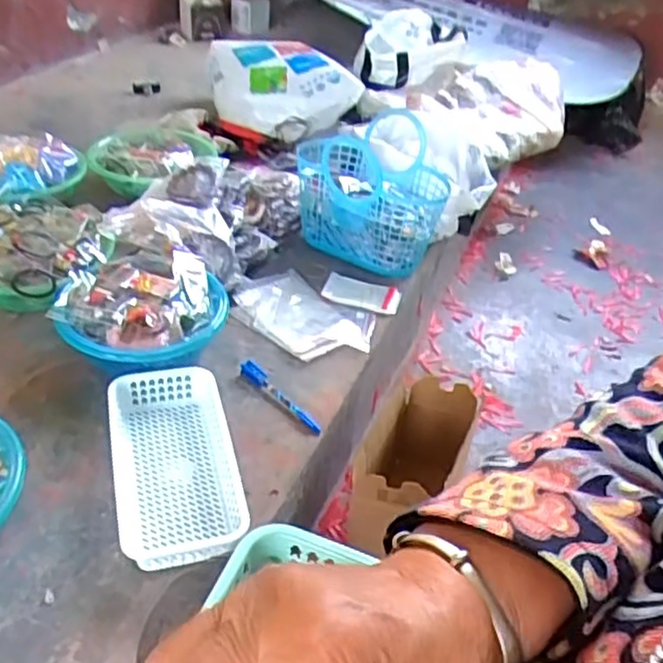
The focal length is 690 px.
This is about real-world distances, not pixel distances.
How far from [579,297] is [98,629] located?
1258mm

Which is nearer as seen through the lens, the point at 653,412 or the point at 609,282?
the point at 653,412

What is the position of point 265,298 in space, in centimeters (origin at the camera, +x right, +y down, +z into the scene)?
(-10.7, -5.3, 111.8)

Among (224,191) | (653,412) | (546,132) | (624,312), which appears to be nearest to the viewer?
(653,412)

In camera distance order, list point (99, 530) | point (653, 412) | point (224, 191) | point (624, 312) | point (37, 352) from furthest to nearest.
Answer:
1. point (624, 312)
2. point (224, 191)
3. point (37, 352)
4. point (99, 530)
5. point (653, 412)

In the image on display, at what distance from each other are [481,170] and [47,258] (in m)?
0.835

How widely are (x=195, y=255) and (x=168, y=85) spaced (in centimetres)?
120.7

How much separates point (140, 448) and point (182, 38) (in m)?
2.028

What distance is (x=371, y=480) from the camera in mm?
852

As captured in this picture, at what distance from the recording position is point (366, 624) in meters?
0.198

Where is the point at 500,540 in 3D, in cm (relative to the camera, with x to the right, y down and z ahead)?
(6.0, 7.5, 24.6)

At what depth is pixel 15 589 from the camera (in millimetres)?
693

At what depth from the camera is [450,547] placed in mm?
254

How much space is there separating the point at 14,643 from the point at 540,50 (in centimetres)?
229.5

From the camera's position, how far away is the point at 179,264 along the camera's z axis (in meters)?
1.011

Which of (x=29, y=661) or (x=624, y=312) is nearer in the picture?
(x=29, y=661)

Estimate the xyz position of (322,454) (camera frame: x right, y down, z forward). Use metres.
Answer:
(-0.012, 0.163, 0.915)

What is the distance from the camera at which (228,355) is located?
100.3 centimetres

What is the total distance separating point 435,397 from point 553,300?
668 mm

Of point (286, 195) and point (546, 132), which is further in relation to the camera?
point (546, 132)

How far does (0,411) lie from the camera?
89.9cm

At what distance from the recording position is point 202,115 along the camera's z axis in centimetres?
163.4

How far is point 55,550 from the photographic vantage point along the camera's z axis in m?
0.728
